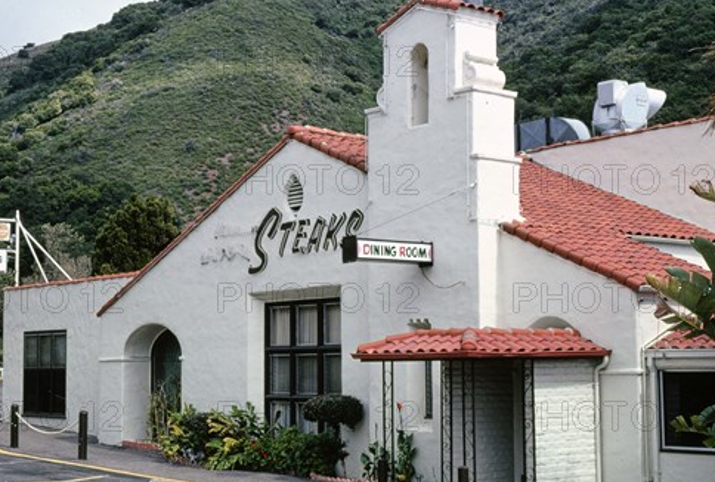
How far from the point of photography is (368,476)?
1962 centimetres

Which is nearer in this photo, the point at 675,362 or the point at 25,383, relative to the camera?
the point at 675,362

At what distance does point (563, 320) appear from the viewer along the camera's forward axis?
1777cm

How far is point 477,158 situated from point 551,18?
5301 centimetres

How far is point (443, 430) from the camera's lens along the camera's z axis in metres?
17.9

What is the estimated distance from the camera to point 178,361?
25.8m

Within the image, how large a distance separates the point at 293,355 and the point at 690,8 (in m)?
33.8

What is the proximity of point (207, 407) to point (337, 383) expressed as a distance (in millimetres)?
3427

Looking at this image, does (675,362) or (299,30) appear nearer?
(675,362)

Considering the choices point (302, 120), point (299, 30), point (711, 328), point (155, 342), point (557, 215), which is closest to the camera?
point (711, 328)

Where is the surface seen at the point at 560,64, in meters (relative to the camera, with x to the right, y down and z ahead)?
(8.59, -7.47, 52.15)

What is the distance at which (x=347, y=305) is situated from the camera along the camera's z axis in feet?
68.3

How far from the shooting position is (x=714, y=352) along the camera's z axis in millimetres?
16006

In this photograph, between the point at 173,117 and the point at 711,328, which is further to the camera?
the point at 173,117

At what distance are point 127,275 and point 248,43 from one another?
166 feet

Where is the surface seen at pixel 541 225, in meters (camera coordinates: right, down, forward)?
(2.82, -0.24, 18.91)

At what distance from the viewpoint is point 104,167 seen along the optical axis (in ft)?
218

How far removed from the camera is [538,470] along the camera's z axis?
1658 cm

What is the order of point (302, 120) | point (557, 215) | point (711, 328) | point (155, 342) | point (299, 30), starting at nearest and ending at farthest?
point (711, 328), point (557, 215), point (155, 342), point (302, 120), point (299, 30)

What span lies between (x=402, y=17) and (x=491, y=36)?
4.94 ft

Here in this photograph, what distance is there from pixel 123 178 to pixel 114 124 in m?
6.97

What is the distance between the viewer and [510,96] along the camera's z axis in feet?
62.1

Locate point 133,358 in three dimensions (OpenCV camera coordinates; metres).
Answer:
(-4.73, 2.48, 26.15)
